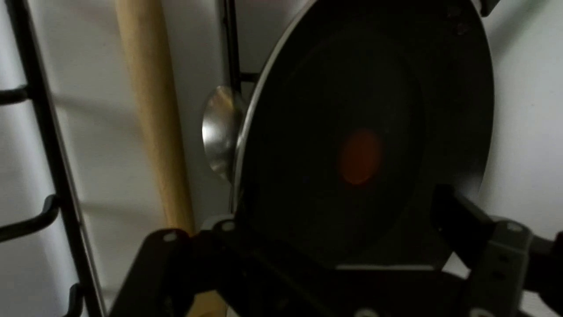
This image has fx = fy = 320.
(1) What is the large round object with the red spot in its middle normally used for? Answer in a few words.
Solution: Frying or cooking food.
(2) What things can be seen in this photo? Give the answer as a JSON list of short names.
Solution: ["frying pan", "wooden rod or handle", "shiny metal utensil", "black wire rack", "robot gripper"]
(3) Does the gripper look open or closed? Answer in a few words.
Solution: It looks open.
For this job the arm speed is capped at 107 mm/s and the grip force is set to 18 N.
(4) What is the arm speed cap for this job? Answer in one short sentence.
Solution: The arm speed is capped at 107 mm/s.
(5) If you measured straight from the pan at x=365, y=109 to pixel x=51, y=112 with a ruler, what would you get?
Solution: roughly 20.4 cm
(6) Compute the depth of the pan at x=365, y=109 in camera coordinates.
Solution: roughly 25.4 cm
